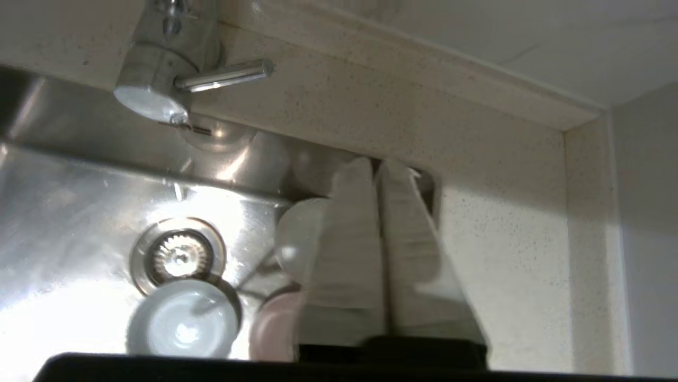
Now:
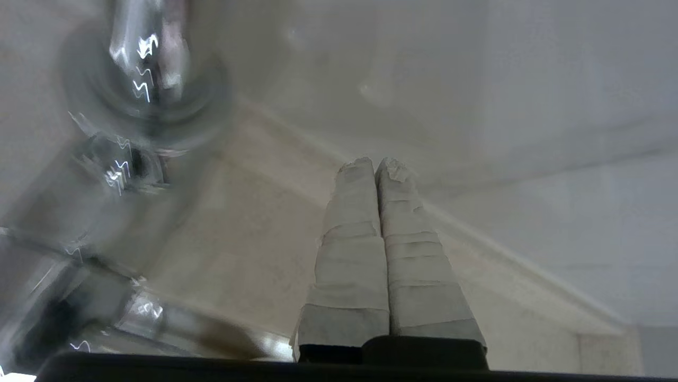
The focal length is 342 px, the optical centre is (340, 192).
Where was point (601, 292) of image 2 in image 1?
[556, 74]
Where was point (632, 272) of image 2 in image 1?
[564, 41]
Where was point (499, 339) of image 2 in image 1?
[477, 134]
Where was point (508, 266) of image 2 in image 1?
[468, 67]
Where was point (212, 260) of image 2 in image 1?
[242, 90]
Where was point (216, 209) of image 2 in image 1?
[237, 58]
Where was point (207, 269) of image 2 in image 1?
[240, 96]
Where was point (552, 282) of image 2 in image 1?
[511, 75]
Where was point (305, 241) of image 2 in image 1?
[303, 74]
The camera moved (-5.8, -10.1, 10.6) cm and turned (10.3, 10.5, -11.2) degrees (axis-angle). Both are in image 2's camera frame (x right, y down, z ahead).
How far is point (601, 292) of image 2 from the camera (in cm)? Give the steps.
In image 1: (556, 74)
Lens distortion: small
Corrected for the turn = (556, 74) rotated by (-10.3, -10.5, 11.2) degrees = (482, 179)
Shift in x = 482 - 601 = -119 px
Pixels from centre = 482 - 340 = 142 px
Depth = (focal length · move right - pixels from centre · move ahead) / shift = (342 · (-5.8) - 142 · 10.6) / (-119) = (-1983.6 - 1505.2) / (-119) = -3488.8 / (-119) = 29.3 cm
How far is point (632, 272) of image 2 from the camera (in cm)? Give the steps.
In image 1: (564, 41)
Lens distortion: small
Corrected for the turn = (564, 41) rotated by (-10.3, -10.5, 11.2) degrees = (491, 153)
Shift in x = 491 - 632 = -141 px
Pixels from centre = 491 - 340 = 151 px
Depth = (focal length · move right - pixels from centre · move ahead) / shift = (342 · (-5.8) - 151 · 10.6) / (-141) = (-1983.6 - 1600.6) / (-141) = -3584.2 / (-141) = 25.4 cm
